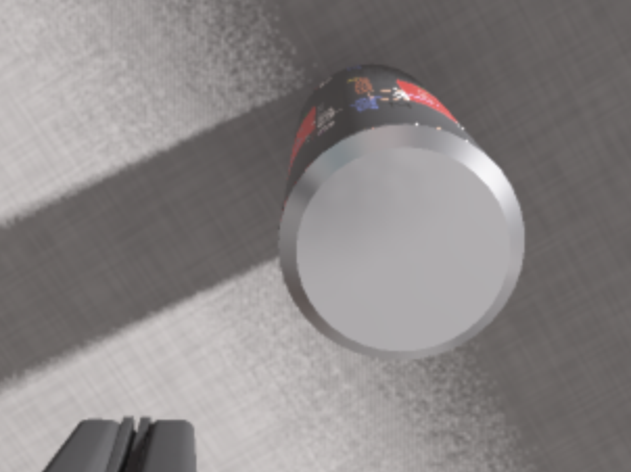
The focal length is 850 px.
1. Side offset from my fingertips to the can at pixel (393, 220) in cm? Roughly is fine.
right by 4
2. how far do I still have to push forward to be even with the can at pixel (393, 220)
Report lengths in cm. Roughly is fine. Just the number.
7
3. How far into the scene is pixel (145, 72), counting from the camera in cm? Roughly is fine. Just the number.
30
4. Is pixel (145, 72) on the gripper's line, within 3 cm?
no
